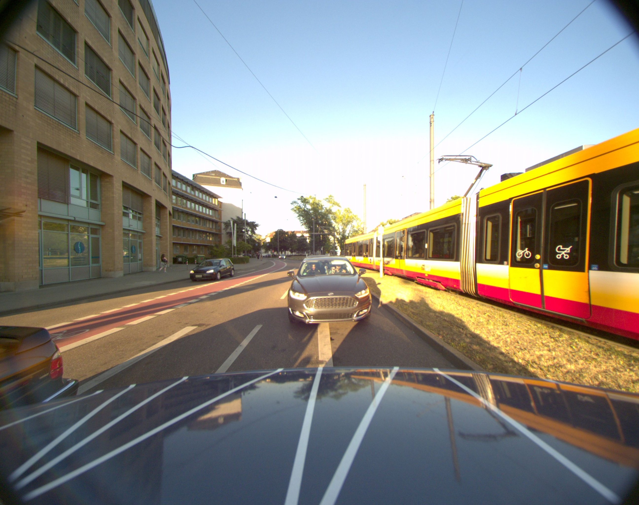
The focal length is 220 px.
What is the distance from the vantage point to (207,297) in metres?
9.23

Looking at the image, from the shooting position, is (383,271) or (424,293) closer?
(424,293)

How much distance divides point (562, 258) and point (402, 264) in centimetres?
772

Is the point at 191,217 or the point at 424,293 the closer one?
the point at 424,293

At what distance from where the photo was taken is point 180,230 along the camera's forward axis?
43164mm

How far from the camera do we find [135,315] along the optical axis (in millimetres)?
6738

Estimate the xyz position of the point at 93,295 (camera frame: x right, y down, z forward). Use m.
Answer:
(-10.02, 1.77, 9.87)

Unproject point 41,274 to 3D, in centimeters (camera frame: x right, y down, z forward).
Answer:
(-1372, 93, 1102)

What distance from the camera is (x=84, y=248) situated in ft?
44.5

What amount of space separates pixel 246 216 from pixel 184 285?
43.4m

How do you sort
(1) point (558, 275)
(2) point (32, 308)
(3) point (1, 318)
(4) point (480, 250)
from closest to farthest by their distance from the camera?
(1) point (558, 275) → (4) point (480, 250) → (3) point (1, 318) → (2) point (32, 308)

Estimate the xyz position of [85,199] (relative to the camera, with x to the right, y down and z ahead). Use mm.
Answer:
(-15555, -3680, 14834)

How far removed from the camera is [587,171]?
3.72 m

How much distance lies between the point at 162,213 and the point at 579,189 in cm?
3088

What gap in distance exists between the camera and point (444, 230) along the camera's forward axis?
7944 millimetres

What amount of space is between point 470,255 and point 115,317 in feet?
34.5

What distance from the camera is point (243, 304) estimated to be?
7.80 m

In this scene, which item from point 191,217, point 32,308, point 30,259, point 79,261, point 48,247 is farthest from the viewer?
point 191,217

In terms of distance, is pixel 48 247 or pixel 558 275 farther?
pixel 48 247

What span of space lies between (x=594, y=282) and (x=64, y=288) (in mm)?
18725

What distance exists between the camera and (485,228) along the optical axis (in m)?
6.02

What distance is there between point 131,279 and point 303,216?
56125mm

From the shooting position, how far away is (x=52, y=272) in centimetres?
1162
